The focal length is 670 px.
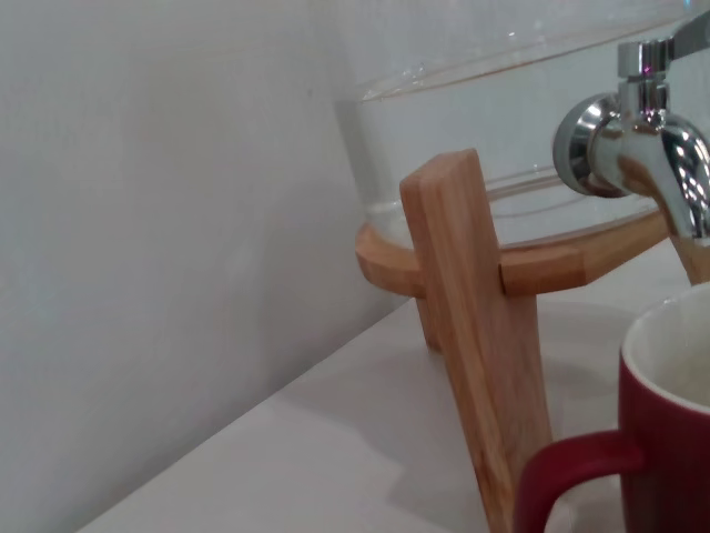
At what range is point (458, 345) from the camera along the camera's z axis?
0.212 m

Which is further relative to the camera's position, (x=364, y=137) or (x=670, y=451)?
(x=364, y=137)

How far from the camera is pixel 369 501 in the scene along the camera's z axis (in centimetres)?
29.7

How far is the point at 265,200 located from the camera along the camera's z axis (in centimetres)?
40.5

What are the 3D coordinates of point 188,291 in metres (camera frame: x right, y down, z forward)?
(-0.088, 0.012, 0.373)

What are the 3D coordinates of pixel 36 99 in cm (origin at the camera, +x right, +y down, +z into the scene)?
(-13.9, -7.6, 30.6)

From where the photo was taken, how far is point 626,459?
6.85 inches

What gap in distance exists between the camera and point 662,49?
0.611ft

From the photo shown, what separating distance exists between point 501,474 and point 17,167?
0.241 m

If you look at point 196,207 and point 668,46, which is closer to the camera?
point 668,46

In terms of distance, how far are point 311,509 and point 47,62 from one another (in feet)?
0.764

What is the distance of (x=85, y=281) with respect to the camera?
13.03 inches

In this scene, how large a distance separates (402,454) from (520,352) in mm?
106

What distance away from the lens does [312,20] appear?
418 mm

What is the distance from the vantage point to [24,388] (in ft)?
1.035

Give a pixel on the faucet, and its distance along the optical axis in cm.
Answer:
[645,133], 19.2 cm

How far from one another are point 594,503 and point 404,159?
0.149m

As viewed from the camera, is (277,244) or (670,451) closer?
(670,451)

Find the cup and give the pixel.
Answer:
(666, 422)
